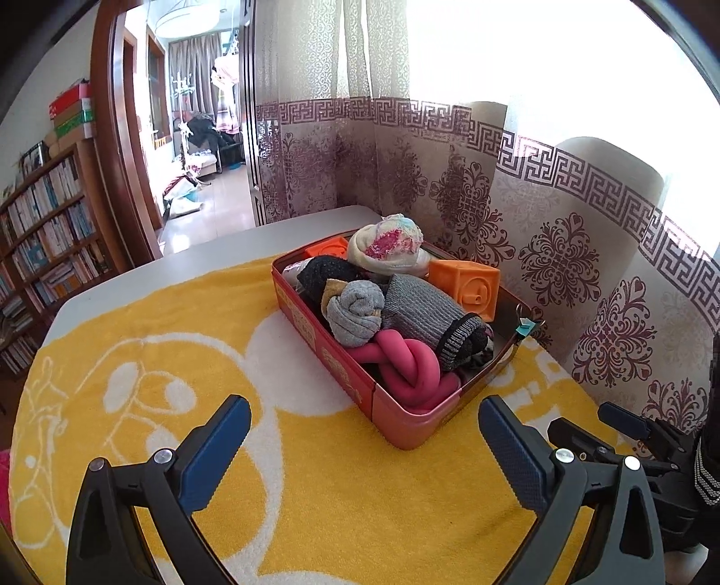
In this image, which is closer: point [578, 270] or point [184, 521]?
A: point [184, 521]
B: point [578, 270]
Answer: A: point [184, 521]
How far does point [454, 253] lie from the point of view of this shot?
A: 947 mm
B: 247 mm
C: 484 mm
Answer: C: 484 mm
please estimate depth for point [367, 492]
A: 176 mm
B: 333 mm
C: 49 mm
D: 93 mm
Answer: A: 176 mm
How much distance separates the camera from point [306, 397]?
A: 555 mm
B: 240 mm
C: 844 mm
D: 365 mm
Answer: B: 240 mm
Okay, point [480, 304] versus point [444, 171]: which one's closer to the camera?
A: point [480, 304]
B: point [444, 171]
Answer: A: point [480, 304]
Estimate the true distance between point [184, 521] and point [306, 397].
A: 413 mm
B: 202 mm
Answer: B: 202 mm
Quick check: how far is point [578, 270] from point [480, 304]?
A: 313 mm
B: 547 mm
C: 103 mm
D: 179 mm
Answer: D: 179 mm
